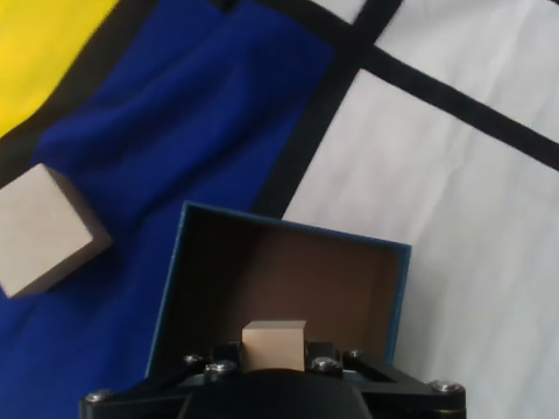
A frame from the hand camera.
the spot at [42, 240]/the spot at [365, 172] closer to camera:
spot at [42, 240]
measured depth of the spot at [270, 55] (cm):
39.3
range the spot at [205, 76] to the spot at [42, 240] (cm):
15.8
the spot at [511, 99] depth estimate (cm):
41.0
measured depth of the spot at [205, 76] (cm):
38.1
